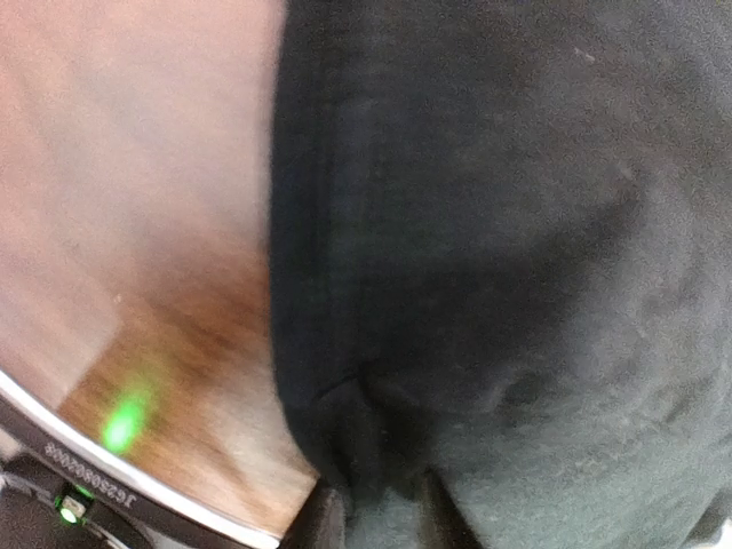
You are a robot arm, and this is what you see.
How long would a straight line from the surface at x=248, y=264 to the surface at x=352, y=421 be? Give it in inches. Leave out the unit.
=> 1.6
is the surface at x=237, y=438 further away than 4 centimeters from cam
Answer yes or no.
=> Yes
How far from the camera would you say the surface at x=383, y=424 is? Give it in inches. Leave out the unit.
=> 3.2
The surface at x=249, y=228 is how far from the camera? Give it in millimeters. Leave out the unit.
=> 62
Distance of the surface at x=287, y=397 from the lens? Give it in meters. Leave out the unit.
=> 0.078
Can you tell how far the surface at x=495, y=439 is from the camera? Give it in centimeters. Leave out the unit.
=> 8.4
